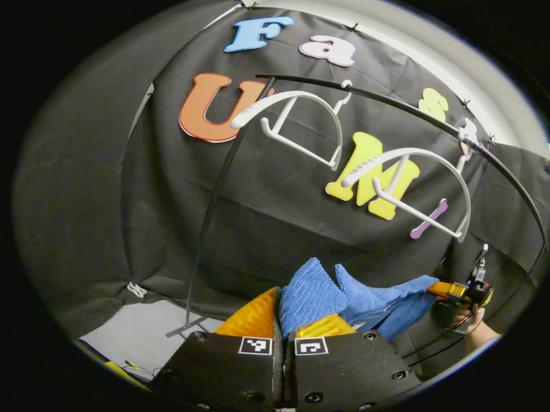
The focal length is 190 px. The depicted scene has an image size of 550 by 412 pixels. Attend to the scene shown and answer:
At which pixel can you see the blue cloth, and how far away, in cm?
[316,292], 11.1 cm

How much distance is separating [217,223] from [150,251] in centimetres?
44.7

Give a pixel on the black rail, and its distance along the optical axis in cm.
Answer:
[396, 103], 19.2 cm

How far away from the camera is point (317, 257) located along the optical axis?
680 millimetres

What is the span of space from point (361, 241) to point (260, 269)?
43.0 centimetres

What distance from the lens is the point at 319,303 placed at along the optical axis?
10.0cm

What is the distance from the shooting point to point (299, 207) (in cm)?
60.7

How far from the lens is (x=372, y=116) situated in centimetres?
48.9

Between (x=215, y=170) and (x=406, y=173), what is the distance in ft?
2.217

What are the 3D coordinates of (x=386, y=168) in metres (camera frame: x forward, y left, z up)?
(0.541, -0.385, 0.152)

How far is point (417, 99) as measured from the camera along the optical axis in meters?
0.444

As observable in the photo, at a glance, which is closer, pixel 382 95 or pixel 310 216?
pixel 382 95

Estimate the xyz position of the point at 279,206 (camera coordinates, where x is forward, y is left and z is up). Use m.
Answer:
(0.607, -0.016, -0.001)

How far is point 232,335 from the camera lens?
7.2cm

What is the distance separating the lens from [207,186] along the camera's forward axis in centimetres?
59.1

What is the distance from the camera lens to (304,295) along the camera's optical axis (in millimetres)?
107

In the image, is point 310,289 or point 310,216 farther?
point 310,216

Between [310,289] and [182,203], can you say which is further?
[182,203]

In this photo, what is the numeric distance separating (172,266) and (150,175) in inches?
20.45
